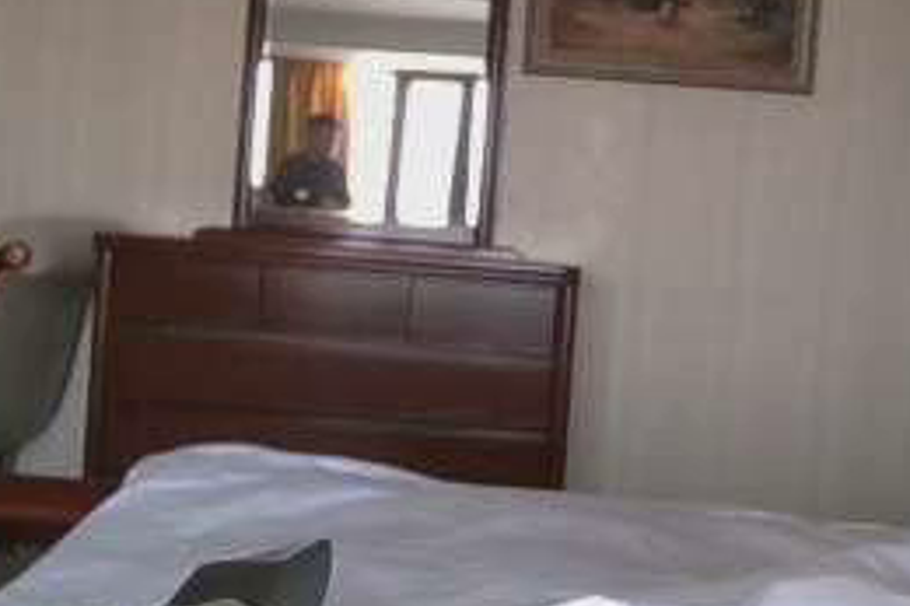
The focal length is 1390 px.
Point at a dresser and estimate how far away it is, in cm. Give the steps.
Pixel: (407, 355)
Opposite edges: (94, 352), (570, 360)
Span in the image = √((570 - 94)² + (360 - 352)²) = 476 px
Actual span ≈ 111.7 cm
Depth = focal length × actual span / span in the image = 1390 × 111.7 / 476 = 326.2 cm
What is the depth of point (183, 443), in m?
3.241
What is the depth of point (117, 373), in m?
3.245
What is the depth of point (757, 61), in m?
3.727
